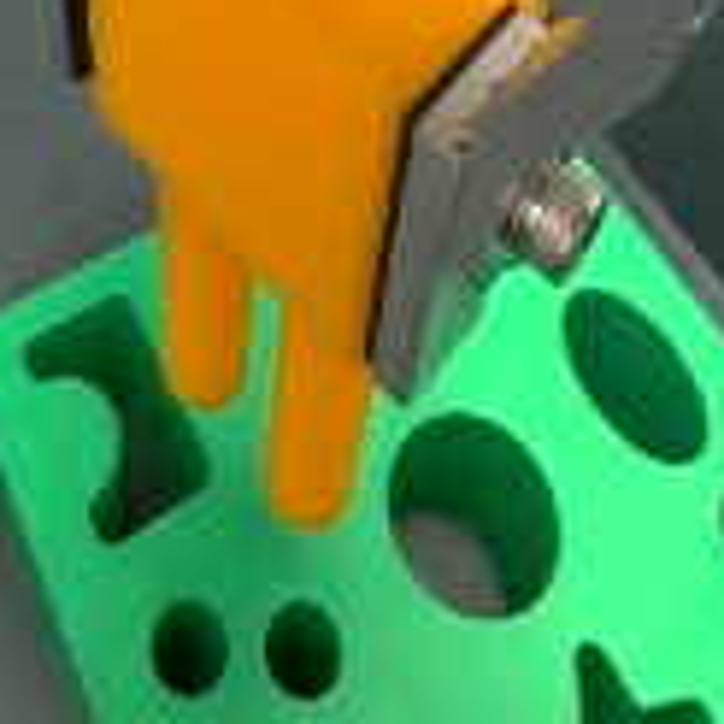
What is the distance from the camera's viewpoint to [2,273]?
350 millimetres

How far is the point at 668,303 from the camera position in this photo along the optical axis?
0.341 m

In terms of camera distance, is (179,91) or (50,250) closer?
(179,91)

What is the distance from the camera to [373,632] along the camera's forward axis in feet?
0.868

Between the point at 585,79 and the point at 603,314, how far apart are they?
246 millimetres

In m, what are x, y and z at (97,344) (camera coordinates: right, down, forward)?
(-0.091, -0.005, 0.307)

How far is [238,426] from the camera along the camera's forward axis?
284mm

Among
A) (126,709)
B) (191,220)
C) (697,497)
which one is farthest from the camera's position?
(697,497)

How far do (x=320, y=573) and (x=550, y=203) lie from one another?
16.2 centimetres

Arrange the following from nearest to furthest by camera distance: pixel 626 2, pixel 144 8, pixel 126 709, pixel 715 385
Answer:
pixel 626 2 → pixel 144 8 → pixel 126 709 → pixel 715 385

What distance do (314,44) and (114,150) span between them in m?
0.287

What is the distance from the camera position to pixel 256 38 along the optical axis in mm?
132

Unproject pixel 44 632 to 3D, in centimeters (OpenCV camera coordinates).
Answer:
(-10.5, 6.8, 29.4)

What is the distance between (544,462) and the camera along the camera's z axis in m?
0.301

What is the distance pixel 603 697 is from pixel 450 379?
0.084 metres

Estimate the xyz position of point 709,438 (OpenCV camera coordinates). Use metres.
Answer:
(0.110, 0.018, 0.319)

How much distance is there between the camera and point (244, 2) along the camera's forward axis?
0.130m

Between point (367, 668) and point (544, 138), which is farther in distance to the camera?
point (367, 668)

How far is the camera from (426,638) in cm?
26.7

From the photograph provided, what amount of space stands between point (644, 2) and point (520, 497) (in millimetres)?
222

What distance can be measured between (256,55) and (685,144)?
1.046 feet

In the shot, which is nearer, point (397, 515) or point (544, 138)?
point (544, 138)

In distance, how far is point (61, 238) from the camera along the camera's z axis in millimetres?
364
